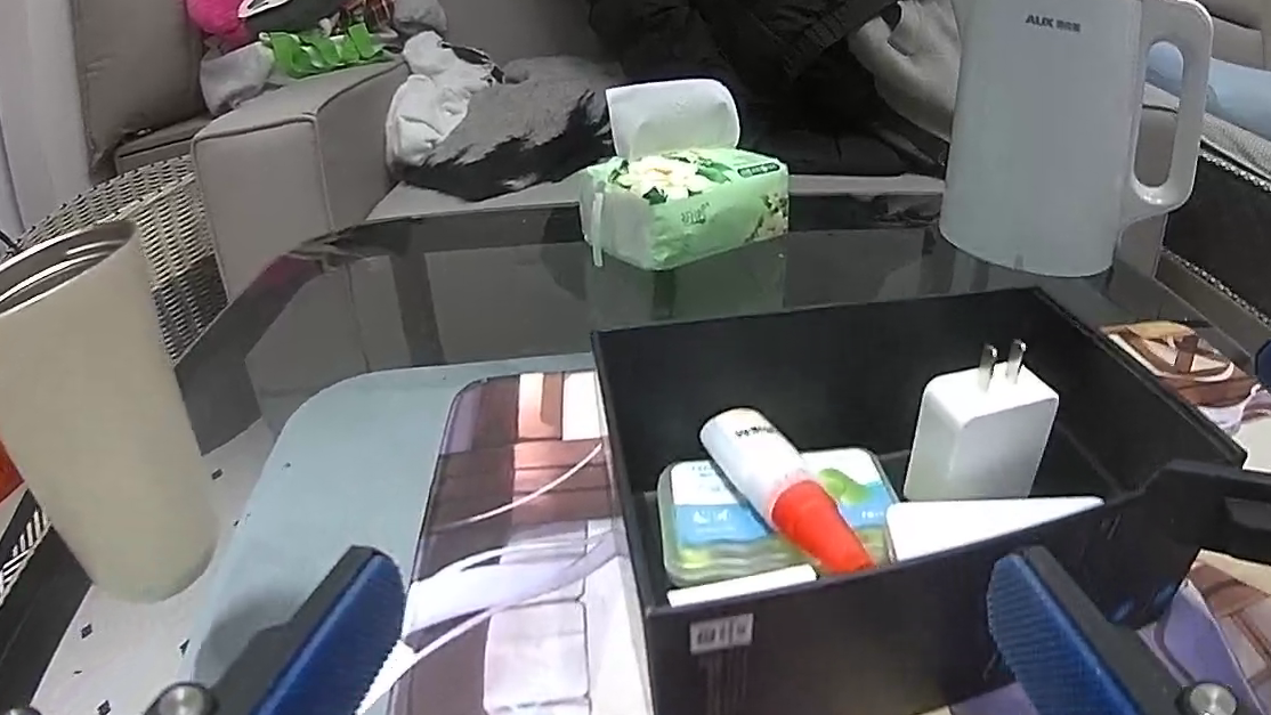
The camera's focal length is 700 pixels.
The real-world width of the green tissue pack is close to 5.6 in.
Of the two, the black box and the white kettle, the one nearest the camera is the black box.
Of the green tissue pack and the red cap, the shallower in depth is the red cap.
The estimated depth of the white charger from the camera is 8.4 in.
